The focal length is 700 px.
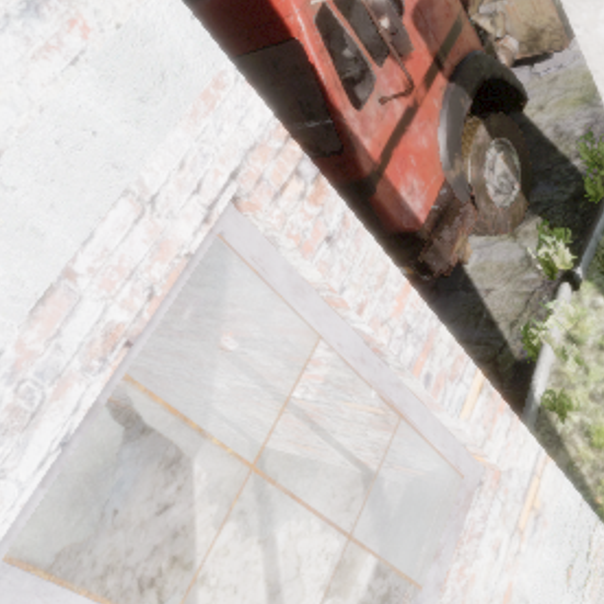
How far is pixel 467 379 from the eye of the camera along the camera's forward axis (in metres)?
3.36

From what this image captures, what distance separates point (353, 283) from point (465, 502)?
59.7 inches

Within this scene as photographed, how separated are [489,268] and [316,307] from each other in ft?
15.8

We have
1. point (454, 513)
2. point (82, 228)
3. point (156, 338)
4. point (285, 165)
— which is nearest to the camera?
point (82, 228)

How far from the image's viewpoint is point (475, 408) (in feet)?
11.2

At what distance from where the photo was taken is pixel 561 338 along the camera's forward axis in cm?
616

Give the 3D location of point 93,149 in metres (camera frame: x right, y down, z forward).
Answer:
(-0.57, -0.43, 2.00)

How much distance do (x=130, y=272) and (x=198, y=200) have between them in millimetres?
322

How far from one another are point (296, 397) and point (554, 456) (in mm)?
2571

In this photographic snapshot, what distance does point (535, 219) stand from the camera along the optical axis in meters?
7.21

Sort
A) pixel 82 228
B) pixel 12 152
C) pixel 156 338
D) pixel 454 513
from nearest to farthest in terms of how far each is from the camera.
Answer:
pixel 12 152
pixel 82 228
pixel 454 513
pixel 156 338

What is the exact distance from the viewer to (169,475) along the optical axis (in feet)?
20.9

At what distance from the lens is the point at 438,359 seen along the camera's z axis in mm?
3187

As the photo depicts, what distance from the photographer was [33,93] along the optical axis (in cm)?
188

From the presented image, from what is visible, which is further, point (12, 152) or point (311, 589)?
point (311, 589)

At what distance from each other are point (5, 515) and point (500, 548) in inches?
101

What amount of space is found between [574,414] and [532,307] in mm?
1256

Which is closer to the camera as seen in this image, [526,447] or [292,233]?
[292,233]

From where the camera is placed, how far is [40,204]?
1.91 meters

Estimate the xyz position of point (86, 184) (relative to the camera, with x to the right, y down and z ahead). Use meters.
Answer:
(-0.58, -0.33, 1.99)

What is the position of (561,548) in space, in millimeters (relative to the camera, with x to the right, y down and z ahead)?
(1557, 1447, 4135)

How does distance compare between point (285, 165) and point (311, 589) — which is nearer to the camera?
point (285, 165)

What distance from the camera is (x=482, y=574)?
11.6ft
